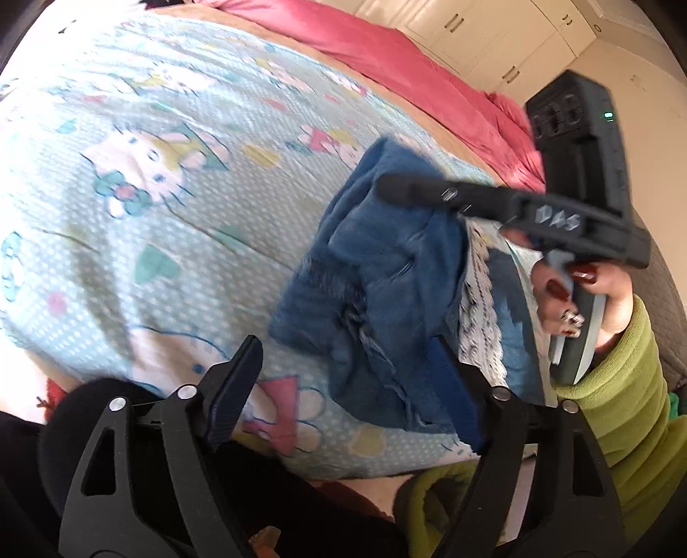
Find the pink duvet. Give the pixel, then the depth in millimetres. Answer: (x=387, y=52), 546 mm
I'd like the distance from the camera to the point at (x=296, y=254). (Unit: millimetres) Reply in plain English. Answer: That's 175 mm.
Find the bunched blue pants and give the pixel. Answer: (x=387, y=275)
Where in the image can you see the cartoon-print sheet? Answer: (x=142, y=180)
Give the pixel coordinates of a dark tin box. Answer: There isn't a dark tin box in this view.
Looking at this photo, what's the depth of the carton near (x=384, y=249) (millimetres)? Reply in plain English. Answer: I don't see any carton in this image.
